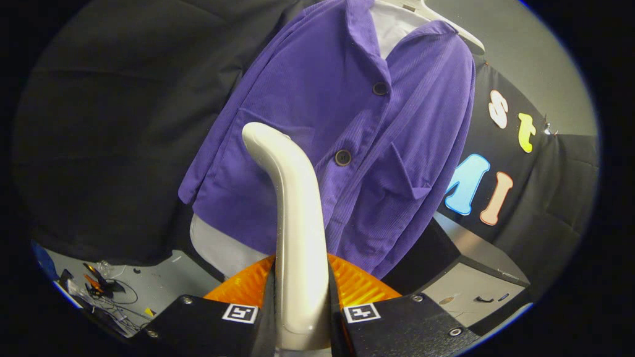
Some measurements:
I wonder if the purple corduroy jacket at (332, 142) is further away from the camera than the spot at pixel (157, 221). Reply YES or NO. NO.
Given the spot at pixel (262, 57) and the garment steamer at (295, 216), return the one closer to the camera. garment steamer at (295, 216)
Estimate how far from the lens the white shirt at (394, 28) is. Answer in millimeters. 249
